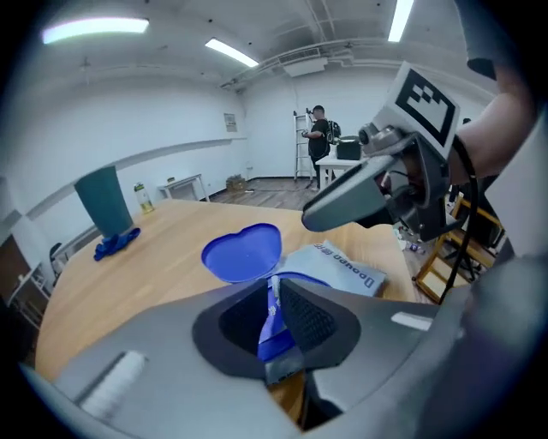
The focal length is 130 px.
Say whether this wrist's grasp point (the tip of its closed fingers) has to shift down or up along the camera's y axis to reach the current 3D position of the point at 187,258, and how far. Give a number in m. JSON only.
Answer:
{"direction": "down", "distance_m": 0.031}

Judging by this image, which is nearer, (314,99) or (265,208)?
(265,208)

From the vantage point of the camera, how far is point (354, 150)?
1062 millimetres

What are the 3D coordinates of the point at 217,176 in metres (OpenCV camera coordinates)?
(-1.465, -1.046, 3.257)

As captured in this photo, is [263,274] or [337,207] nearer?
[337,207]

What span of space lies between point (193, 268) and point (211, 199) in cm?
320.5

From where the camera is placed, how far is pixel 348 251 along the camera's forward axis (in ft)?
0.60

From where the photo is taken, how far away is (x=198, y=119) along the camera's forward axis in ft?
7.79

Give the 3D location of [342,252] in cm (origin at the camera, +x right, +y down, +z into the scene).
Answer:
(11.1, 5.9, 18.5)

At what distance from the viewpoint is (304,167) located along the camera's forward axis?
3417 mm

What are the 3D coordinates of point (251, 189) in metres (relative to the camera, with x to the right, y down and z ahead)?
(-0.565, -0.696, 3.393)

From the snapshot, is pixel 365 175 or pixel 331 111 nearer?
pixel 365 175

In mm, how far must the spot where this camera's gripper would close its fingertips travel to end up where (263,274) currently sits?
30

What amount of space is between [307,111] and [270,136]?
1.29 metres

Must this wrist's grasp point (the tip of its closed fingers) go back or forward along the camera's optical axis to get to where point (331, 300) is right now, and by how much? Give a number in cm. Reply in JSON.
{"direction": "back", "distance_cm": 4.9}

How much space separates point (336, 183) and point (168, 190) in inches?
101.77

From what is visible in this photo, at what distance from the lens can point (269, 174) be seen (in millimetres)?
4070

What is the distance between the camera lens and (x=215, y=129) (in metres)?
2.83

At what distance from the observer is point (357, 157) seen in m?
1.08

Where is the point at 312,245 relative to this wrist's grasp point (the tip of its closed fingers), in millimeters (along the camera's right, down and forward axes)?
(49, -11, 64)

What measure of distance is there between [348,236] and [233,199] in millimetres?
2816

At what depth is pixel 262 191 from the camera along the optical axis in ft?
10.00

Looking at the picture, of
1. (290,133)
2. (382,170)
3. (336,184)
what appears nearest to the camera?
(382,170)

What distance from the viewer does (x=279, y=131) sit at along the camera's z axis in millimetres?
3306

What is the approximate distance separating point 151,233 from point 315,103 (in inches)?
152.43

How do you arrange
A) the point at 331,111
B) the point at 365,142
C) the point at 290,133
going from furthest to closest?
1. the point at 290,133
2. the point at 331,111
3. the point at 365,142

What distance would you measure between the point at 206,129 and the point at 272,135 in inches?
71.67
